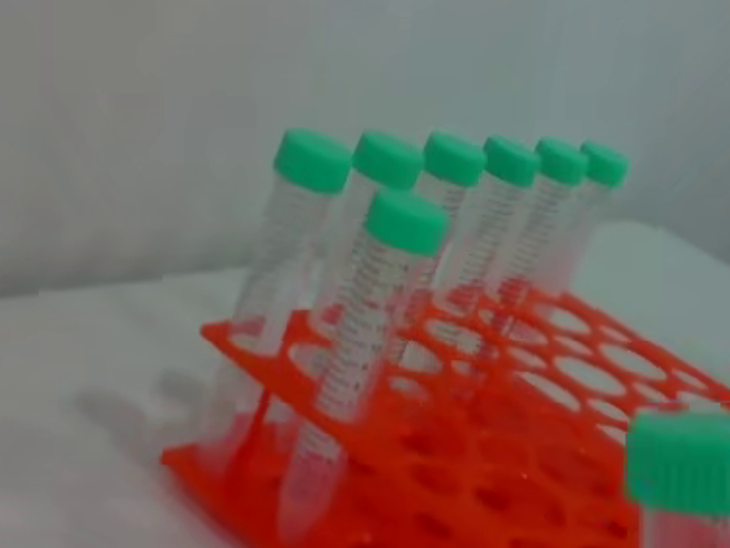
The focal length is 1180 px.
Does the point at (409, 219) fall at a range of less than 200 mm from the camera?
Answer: no
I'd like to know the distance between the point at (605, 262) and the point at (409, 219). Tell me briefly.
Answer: The distance is about 446 mm.
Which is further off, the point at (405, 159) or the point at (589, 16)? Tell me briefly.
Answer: It's the point at (589, 16).
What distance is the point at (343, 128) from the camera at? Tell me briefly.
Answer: Somewhere near 558 mm.
